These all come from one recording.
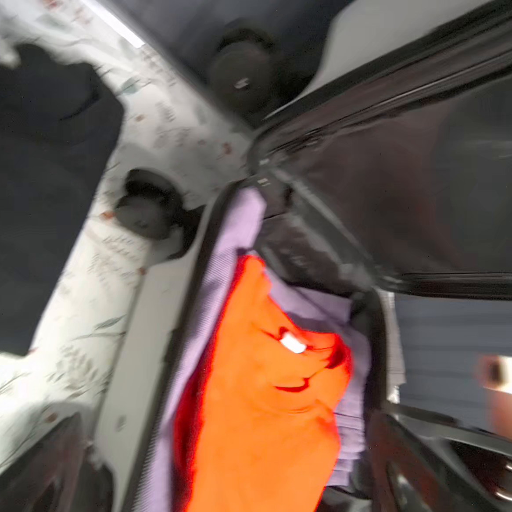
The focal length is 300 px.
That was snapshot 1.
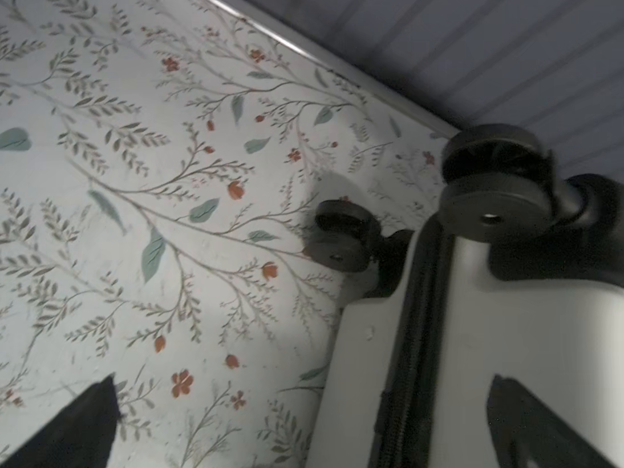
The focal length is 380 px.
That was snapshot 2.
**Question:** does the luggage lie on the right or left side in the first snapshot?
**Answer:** right

